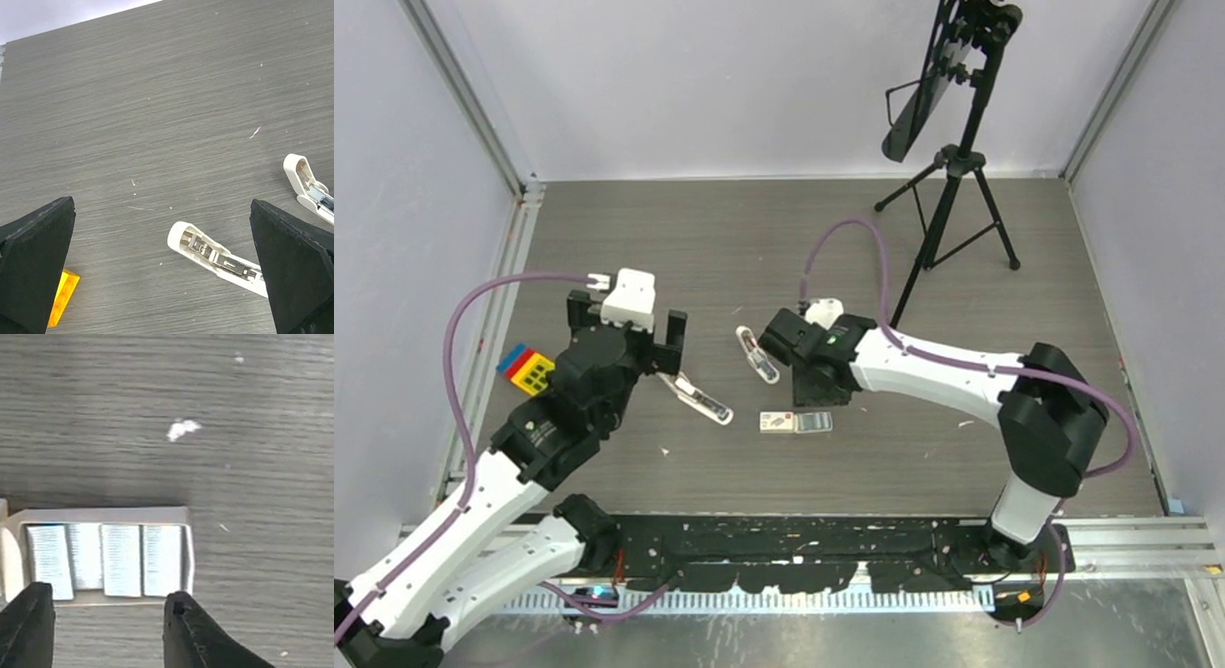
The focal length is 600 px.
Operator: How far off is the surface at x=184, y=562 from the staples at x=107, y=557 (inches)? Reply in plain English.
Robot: The segment joining the staples at x=107, y=557 and the surface at x=184, y=562 has a length of 1.0 in.
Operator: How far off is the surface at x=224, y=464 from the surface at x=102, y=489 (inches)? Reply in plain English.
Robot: The segment joining the surface at x=102, y=489 and the surface at x=224, y=464 has a length of 1.6 in.
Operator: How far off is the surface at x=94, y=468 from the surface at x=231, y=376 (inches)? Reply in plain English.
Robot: The segment joining the surface at x=231, y=376 and the surface at x=94, y=468 has a length of 2.0 in.
